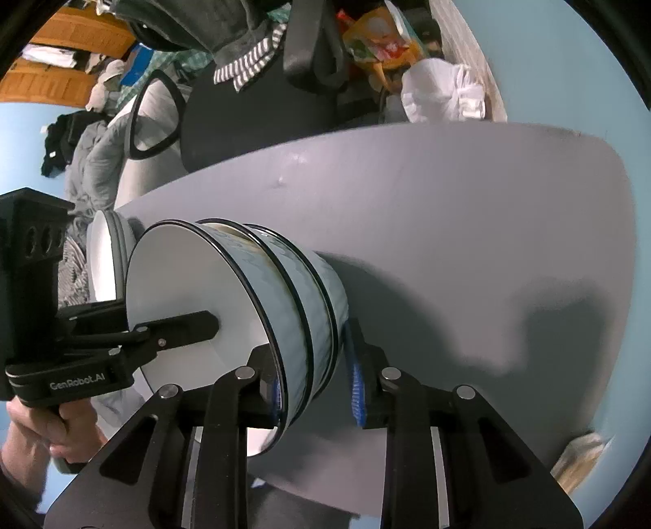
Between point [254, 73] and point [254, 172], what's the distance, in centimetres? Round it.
44 cm
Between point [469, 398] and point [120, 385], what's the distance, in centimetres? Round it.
15 cm
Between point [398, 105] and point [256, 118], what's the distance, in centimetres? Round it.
33 cm
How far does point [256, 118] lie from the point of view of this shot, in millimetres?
454 mm
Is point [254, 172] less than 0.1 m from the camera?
no
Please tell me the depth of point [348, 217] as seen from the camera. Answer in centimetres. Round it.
16 cm
